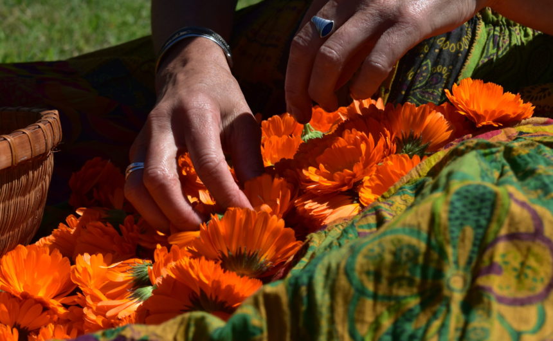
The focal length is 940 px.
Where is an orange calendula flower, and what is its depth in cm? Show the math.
Location: (198, 291)
Endpoints: (145, 302), (260, 280)
Span in pixels = √((260 − 145)² + (302 − 280)²) = 117 px
Physical span ≈ 7.0 cm
Depth = focal length × physical span ÷ span in pixels = 940 × 7.0 ÷ 117 = 56.2 cm
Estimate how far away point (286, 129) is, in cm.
76.1
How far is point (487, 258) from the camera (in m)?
0.478
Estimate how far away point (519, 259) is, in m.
0.476
